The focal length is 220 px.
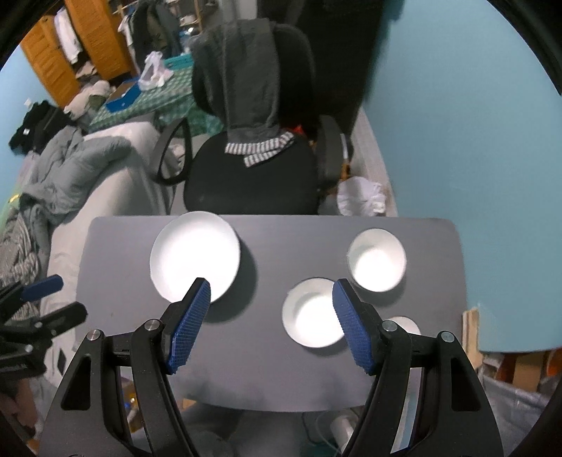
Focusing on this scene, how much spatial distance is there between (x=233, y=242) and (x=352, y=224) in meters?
0.232

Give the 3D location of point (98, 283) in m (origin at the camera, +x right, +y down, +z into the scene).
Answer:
(-0.413, 0.131, 0.378)

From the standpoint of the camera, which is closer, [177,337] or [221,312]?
[177,337]

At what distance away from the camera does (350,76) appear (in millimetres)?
763

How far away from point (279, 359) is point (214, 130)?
1380mm

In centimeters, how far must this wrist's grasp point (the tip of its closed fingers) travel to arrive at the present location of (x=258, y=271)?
25.9

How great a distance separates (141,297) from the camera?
0.369 metres

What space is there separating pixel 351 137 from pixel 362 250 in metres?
0.994

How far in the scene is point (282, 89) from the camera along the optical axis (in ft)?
2.077

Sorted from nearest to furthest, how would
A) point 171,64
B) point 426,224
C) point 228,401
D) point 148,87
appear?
1. point 228,401
2. point 426,224
3. point 148,87
4. point 171,64

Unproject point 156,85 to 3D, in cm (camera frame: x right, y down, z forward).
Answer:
(-85.3, -105.2, 117.3)

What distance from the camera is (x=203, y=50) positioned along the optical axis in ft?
1.630

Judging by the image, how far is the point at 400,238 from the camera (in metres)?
0.392

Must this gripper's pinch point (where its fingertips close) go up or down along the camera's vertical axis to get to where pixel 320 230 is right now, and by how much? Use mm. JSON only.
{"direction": "up", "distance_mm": 32}

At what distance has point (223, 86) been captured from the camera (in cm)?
62.6

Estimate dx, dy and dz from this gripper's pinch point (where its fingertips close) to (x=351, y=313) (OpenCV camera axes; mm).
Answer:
(34, 1, -43)

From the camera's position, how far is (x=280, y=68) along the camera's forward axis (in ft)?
1.862

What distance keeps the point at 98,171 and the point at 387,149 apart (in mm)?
1284

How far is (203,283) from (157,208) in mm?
1172

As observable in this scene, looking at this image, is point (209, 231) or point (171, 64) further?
point (171, 64)

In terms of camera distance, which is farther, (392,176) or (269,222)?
(392,176)

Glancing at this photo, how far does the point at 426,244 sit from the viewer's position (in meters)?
0.383

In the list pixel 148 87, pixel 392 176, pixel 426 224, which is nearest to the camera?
pixel 426 224

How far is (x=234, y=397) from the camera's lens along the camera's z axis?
297mm

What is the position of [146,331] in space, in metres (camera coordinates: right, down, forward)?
(-0.049, 0.041, 0.068)

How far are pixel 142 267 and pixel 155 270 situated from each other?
7.6cm

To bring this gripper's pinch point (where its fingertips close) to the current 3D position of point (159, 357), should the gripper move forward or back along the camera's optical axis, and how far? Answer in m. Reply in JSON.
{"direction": "back", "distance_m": 0.069}
